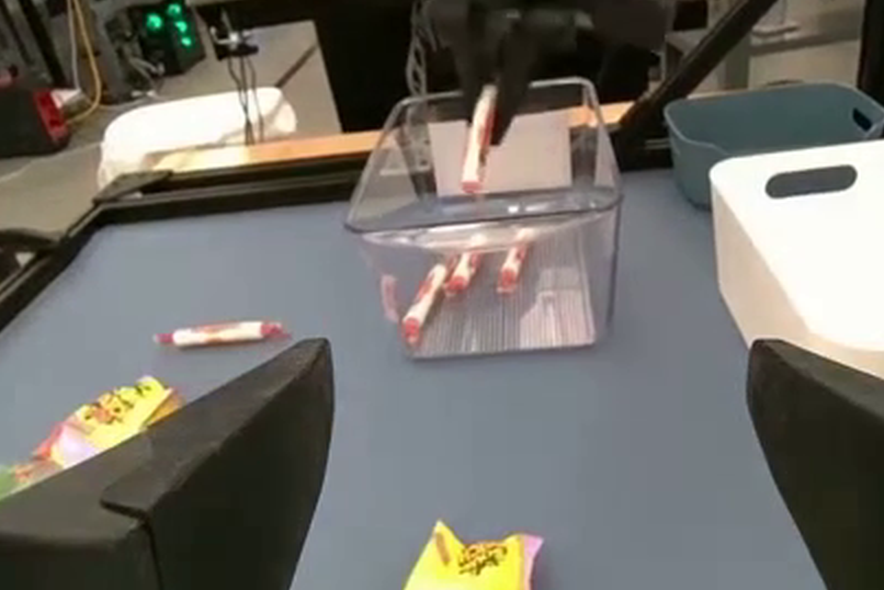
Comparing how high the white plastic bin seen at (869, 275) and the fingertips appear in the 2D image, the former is higher.
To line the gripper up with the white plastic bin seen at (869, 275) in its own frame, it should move 23.9 cm to the right and 10.7 cm down.
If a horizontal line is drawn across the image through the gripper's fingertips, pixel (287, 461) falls below it.
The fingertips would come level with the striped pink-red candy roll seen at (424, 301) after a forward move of 28.2 cm.
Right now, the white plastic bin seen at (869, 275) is 41.7 cm from the gripper tips.
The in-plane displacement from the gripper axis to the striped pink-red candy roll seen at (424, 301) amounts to 4.2 cm to the left and 10.6 cm down.
